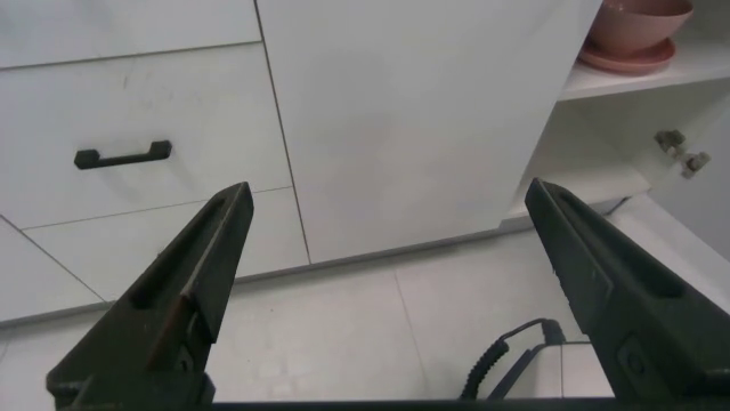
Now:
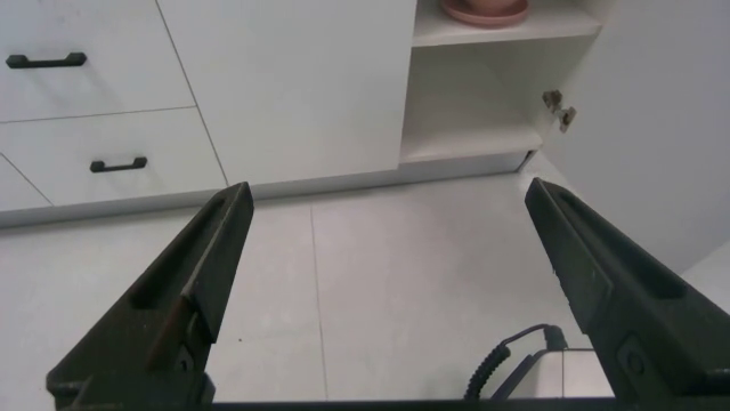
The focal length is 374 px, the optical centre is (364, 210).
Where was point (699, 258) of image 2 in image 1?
out of view
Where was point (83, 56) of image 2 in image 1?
[168, 145]
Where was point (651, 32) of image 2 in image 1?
out of view
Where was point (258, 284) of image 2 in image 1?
[356, 379]
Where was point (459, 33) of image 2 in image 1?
[603, 84]
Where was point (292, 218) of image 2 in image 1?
[377, 288]
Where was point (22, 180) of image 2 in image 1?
[70, 279]
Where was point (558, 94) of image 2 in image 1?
[678, 134]
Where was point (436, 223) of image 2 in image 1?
[539, 284]
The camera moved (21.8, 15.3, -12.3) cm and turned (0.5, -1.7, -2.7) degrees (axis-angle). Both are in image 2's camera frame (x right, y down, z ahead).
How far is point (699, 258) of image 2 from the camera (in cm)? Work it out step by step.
Same point in image 1: out of view, so can't triangulate
Depth ≈ 62.4 cm
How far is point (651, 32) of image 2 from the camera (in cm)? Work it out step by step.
Same point in image 1: out of view, so can't triangulate
Depth ≈ 61.4 cm
